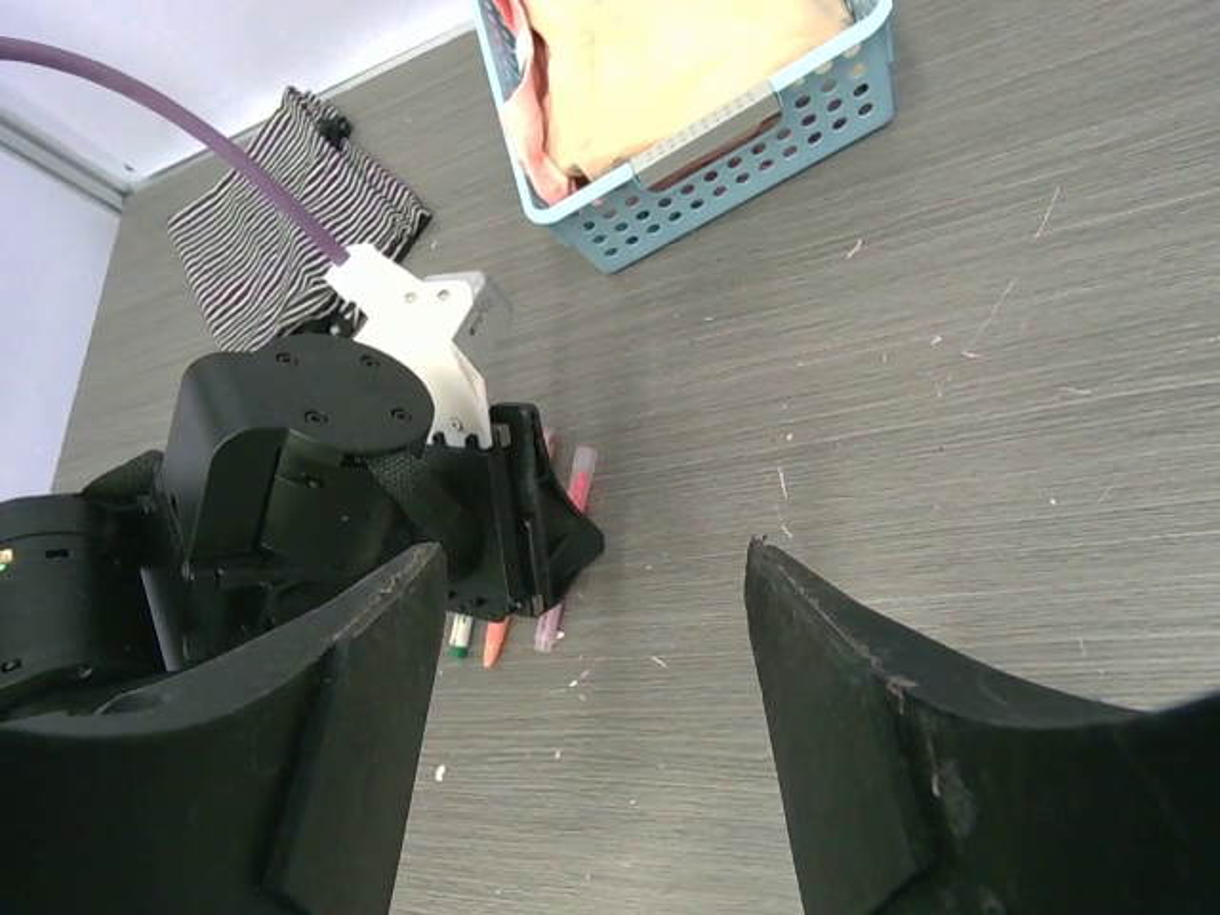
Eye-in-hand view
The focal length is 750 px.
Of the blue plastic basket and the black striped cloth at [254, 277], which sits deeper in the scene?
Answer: The black striped cloth is the more distant one.
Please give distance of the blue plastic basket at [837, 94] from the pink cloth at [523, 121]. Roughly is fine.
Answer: I'd say 7in.
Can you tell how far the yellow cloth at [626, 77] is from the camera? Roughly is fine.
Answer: Estimated at 17in.
